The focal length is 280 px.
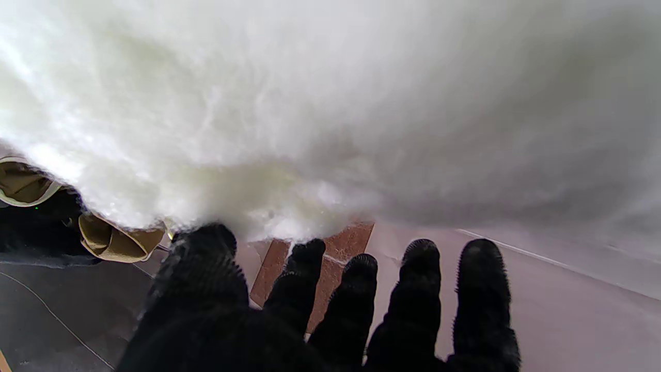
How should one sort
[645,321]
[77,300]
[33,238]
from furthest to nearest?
[77,300] > [645,321] > [33,238]

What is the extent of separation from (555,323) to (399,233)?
23.8 centimetres

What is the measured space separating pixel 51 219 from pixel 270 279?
30.0cm

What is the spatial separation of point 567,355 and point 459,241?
195mm

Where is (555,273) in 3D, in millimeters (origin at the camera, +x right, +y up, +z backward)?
(327, -106, -395)

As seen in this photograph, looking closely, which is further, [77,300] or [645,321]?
[77,300]

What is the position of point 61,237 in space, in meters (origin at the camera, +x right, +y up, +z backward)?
(-0.297, -0.045, -0.314)

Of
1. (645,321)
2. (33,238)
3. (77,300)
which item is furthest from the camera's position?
(77,300)

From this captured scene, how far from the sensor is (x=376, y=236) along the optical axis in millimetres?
458

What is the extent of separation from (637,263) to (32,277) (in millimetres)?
1119

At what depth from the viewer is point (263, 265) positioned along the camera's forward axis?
49.9cm

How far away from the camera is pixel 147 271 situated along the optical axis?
56.2 centimetres

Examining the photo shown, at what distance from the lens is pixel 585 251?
1.276 feet

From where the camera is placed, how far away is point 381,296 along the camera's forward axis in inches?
17.19

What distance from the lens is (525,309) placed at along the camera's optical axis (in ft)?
1.294

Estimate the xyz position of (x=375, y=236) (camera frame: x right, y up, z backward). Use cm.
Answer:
(8.2, -6.3, -45.9)

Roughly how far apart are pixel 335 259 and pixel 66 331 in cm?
58.3

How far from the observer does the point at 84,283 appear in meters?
0.591

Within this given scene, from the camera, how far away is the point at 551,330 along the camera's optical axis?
382 mm

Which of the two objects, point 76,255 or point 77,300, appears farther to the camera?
point 77,300

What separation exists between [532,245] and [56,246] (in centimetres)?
61.1

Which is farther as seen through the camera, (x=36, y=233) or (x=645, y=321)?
(x=645, y=321)

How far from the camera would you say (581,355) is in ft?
1.204
